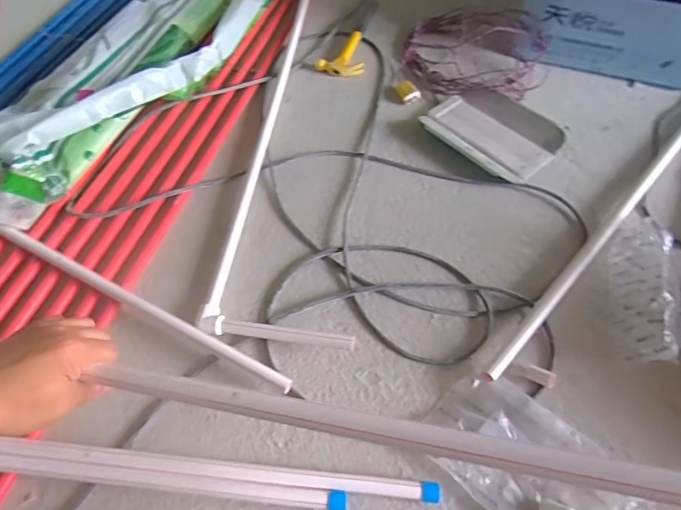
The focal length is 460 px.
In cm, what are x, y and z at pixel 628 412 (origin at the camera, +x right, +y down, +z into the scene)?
(39.7, 21.9, 66.1)

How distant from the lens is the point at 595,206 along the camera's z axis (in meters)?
0.842

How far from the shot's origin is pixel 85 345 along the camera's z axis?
38.5cm

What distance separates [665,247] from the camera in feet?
2.355

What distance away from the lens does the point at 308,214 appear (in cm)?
81.8

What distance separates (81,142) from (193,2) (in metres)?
0.472

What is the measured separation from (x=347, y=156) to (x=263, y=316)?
36.8 centimetres

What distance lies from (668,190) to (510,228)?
0.963 ft

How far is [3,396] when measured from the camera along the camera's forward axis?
0.337 m

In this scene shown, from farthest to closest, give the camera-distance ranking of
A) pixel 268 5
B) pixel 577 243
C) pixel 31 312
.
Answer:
pixel 268 5, pixel 577 243, pixel 31 312

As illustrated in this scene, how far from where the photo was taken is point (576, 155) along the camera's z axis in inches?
35.96

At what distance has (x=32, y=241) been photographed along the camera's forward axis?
71.8 cm

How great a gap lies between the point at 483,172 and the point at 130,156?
2.216 ft

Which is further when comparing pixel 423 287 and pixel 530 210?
pixel 530 210

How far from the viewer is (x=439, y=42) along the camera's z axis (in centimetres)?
103.7

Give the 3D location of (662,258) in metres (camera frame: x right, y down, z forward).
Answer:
(0.468, 0.005, 0.698)

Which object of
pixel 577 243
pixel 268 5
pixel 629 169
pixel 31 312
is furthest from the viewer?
pixel 268 5

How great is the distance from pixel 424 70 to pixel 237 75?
1.365 ft

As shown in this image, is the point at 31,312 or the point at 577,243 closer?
the point at 31,312

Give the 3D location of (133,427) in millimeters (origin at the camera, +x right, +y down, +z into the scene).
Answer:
(-281, 233, 602)

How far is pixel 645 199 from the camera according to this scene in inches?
33.15

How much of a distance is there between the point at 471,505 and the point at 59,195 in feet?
2.643

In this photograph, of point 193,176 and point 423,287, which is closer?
point 423,287
